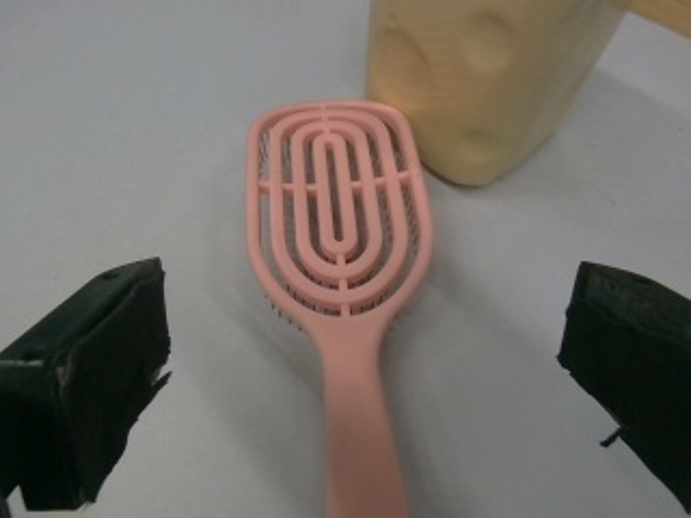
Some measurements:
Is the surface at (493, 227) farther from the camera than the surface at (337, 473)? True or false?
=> true
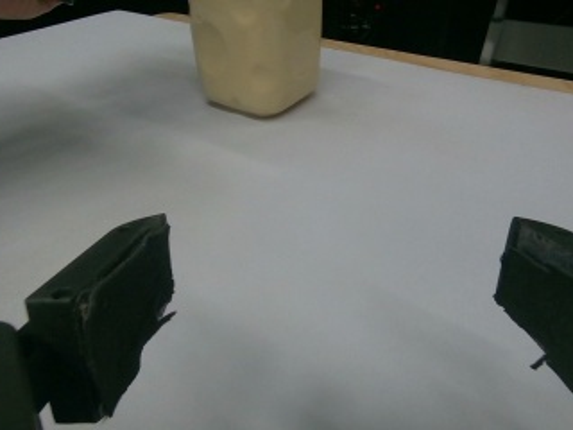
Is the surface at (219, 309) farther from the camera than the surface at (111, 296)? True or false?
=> true
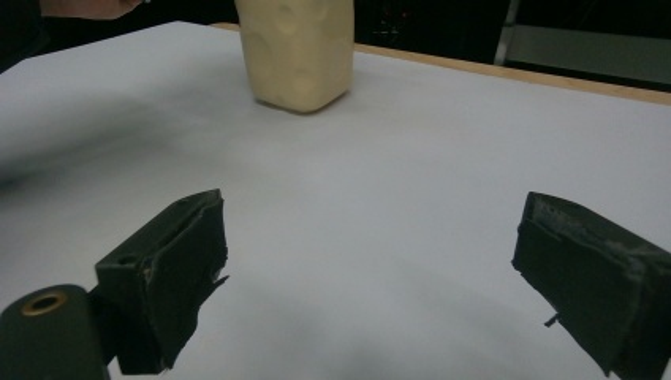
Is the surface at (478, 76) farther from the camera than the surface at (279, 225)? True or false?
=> true
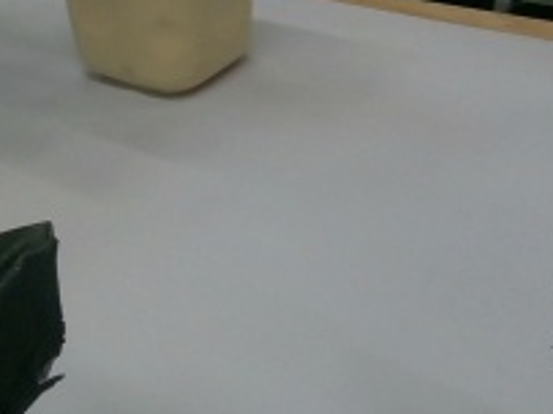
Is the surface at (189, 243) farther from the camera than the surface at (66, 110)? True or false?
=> false
